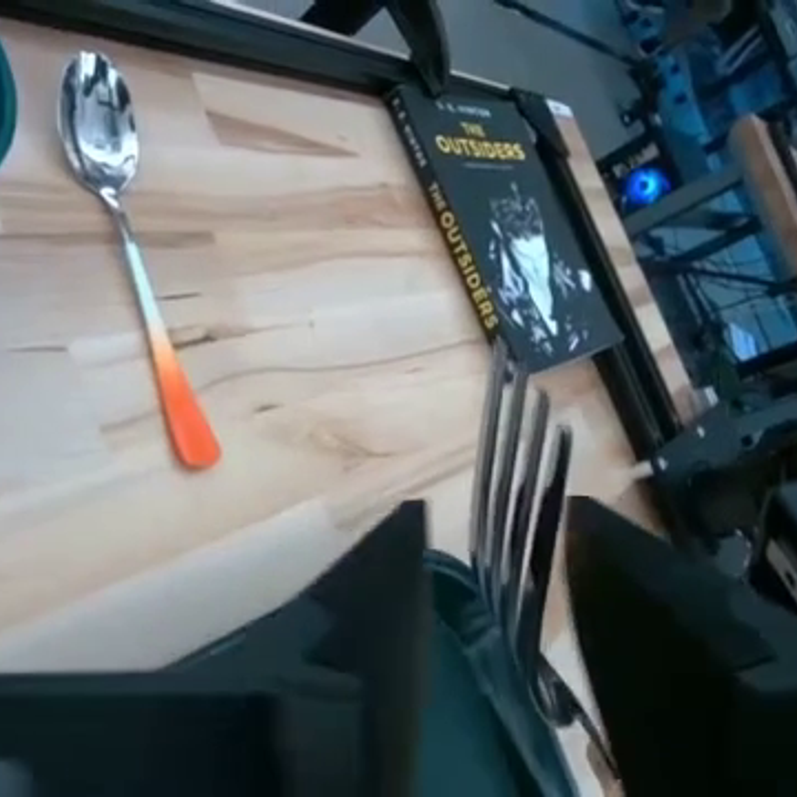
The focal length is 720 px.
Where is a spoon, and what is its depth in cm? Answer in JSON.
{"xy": [96, 122], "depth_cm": 28.2}
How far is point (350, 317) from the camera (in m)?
0.380
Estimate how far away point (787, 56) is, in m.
3.451
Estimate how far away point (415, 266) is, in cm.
43.9
